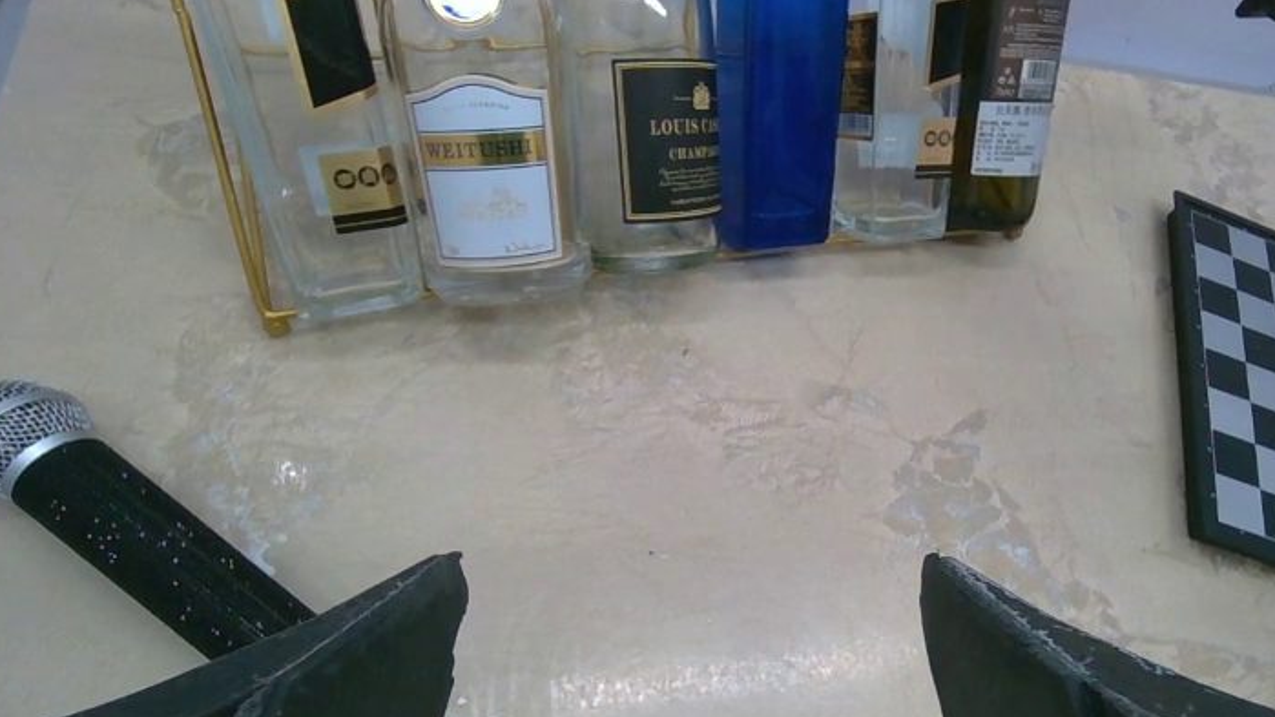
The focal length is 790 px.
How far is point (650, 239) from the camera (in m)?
0.429
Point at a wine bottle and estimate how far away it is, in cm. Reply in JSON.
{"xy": [1015, 35], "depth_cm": 48.2}
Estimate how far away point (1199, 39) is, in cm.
76.1
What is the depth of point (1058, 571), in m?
0.483
